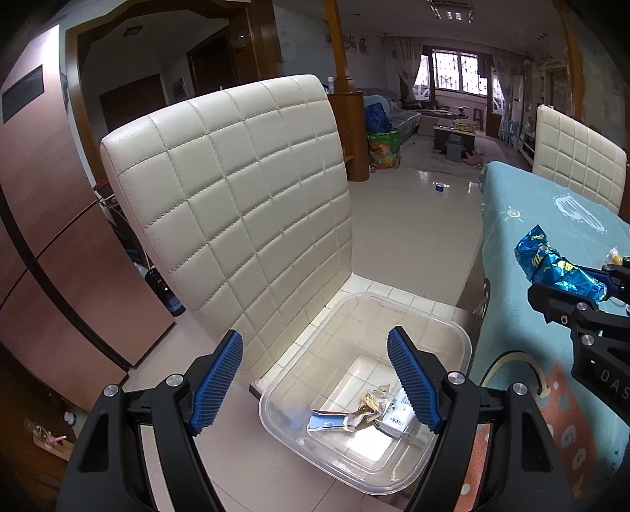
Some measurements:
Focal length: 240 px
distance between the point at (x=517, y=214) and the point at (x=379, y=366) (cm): 37.7
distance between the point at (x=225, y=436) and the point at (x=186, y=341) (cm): 56.8
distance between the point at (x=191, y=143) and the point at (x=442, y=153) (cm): 334.3
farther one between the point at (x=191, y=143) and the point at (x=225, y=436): point at (x=225, y=436)
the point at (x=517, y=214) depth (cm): 26.0
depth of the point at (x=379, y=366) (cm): 44.9
